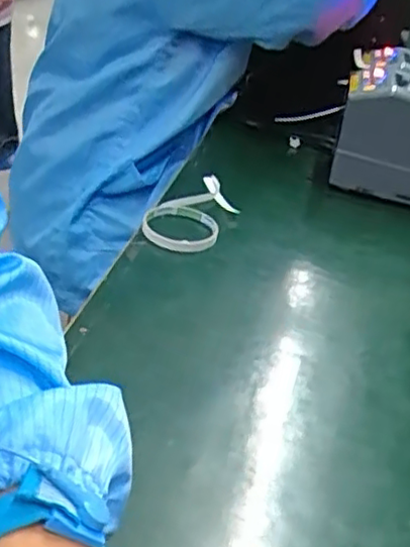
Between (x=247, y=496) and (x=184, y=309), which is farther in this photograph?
(x=184, y=309)

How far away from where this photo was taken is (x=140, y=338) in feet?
1.860

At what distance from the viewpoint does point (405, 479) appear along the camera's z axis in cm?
47.2

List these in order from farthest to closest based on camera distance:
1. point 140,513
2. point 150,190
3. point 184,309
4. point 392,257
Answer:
point 150,190
point 392,257
point 184,309
point 140,513

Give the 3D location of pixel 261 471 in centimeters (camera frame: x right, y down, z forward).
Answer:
(3.8, 13.6, 44.7)

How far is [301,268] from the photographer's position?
26.67 inches

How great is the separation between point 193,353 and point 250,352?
4.9 cm

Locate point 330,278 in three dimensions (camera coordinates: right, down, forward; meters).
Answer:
(0.128, 0.005, 0.680)

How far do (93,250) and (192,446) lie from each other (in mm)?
567

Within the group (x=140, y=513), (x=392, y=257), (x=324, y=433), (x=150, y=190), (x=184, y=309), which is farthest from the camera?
(x=150, y=190)

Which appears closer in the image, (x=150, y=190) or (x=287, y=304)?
(x=287, y=304)

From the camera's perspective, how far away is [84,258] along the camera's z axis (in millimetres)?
990

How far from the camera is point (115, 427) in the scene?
0.331 m

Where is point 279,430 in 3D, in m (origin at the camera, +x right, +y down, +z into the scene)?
(0.055, 0.116, 0.485)

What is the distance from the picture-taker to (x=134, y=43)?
1.048 m

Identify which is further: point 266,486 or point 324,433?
point 324,433

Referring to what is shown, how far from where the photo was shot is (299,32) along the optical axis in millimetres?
948

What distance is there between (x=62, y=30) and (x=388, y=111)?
54.7cm

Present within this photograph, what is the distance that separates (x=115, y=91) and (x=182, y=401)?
0.671m

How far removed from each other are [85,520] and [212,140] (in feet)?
2.873

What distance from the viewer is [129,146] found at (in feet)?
3.376

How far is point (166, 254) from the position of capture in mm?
683

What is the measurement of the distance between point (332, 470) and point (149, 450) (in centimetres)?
13.2
